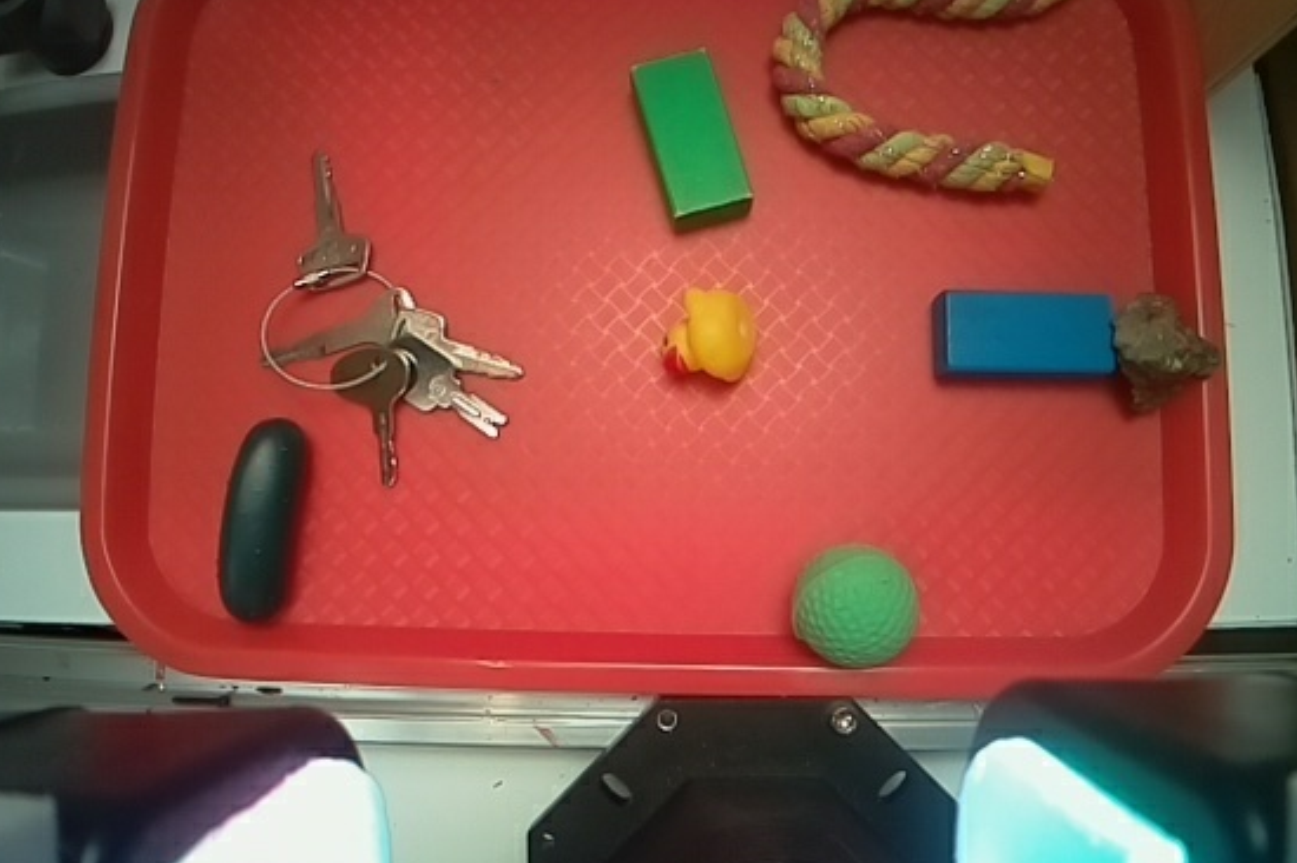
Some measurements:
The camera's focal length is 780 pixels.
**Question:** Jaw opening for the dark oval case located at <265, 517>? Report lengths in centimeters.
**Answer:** roughly 2.4 centimeters

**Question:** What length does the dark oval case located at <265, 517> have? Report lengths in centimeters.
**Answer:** roughly 7.3 centimeters

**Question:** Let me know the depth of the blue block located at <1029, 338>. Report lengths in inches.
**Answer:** roughly 10.9 inches

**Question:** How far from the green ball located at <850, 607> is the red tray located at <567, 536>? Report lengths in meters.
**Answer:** roughly 0.105 meters

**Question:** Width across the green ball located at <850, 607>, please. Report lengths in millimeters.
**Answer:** roughly 42 millimeters

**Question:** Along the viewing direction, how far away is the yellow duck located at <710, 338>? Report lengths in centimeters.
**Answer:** roughly 26.7 centimeters

